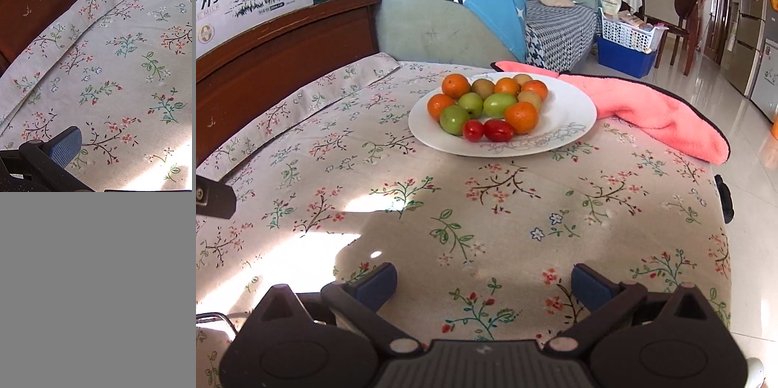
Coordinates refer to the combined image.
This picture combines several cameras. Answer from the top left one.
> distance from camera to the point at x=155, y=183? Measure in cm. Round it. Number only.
21
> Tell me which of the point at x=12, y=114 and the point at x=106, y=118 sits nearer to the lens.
point at x=106, y=118
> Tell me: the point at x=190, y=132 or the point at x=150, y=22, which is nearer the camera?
point at x=190, y=132
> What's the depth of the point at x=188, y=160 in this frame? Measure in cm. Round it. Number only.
21
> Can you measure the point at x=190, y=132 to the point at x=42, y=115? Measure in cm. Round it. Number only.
18
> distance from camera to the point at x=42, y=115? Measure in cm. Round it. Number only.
29
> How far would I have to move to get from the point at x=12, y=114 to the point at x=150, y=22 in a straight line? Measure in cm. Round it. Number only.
24
